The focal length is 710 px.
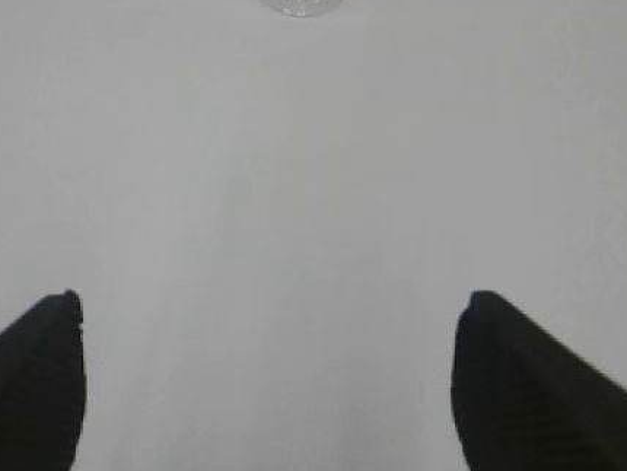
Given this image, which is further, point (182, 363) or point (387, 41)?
point (387, 41)

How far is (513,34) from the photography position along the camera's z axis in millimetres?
496

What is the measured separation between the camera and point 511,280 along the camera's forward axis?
15.35 inches

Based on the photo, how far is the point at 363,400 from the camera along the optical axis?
347 millimetres

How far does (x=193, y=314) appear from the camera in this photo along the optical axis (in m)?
0.360

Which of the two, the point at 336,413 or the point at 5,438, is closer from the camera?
the point at 5,438

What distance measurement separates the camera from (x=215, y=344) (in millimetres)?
353

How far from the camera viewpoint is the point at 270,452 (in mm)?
330

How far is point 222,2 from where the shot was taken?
1.596 feet

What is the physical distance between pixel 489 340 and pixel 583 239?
12.84 inches

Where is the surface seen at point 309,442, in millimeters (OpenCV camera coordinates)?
(-2, 93, 334)

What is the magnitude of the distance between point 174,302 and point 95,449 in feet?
0.253

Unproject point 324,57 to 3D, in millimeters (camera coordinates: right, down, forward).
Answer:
(7, -118, 468)

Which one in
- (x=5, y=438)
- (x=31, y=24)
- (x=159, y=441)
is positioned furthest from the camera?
(x=31, y=24)

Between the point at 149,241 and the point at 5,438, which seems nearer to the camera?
the point at 5,438

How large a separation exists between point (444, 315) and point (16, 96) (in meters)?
0.281

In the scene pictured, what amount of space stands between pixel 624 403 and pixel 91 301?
0.308m

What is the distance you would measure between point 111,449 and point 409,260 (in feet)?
0.575

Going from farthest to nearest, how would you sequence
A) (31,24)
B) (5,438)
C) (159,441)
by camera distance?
1. (31,24)
2. (159,441)
3. (5,438)

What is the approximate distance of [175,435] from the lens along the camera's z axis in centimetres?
32.9

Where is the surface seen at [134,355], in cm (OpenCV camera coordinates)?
(-8.6, 5.7, 34.6)

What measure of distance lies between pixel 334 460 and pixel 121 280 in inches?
5.35

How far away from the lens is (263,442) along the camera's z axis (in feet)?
1.089
